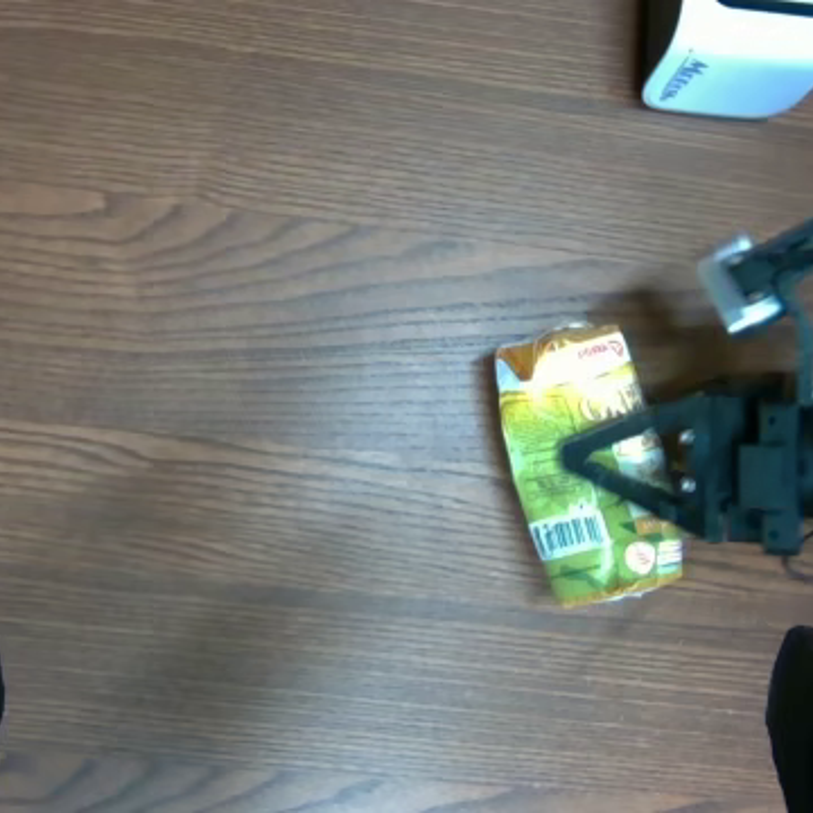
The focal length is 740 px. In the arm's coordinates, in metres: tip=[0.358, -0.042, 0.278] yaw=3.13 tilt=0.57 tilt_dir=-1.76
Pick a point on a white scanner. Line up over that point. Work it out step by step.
White scanner: pixel (744, 55)
Going straight down, the gripper lands at: (310, 532)
Offset right in the image ≈ 0.211 m
Offset up in the image ≈ 0.239 m
Image right, in the arm's axes = (cos(yaw), sin(yaw)) = (cos(3.13), sin(3.13)) = (-1.000, 0.012)
Image up, in the arm's axes = (-sin(yaw), cos(yaw)) = (-0.012, -1.000)
Move = offset right × image right + offset up × image up = 0.211 × (-1.000, 0.012) + 0.239 × (-0.012, -1.000) = (-0.214, -0.236) m
Goal = tip + move = (0.358, -0.042) + (-0.214, -0.236) = (0.144, -0.278) m
Length of the move = √((-0.214)² + (-0.236)²) = 0.319 m
Lined up already (within 0.02 m)? 0.319 ≥ 0.02, so no
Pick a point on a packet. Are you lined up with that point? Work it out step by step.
Packet: pixel (608, 549)
Going straight down, the gripper lands at: (310, 532)
Offset right in the image ≈ 0.137 m
Offset up in the image ≈ -0.005 m
Image right, in the arm's axes = (cos(yaw), sin(yaw)) = (cos(3.13), sin(3.13)) = (-1.000, 0.012)
Image up, in the arm's axes = (-sin(yaw), cos(yaw)) = (-0.012, -1.000)
Move = offset right × image right + offset up × image up = 0.137 × (-1.000, 0.012) + (-0.005) × (-0.012, -1.000) = (-0.137, 0.007) m
Goal = tip + move = (0.358, -0.042) + (-0.137, 0.007) = (0.221, -0.035) m
Length of the move = √((-0.137)² + 0.007²) = 0.137 m
Lined up (within 0.02 m)? 0.137 ≥ 0.02, so no
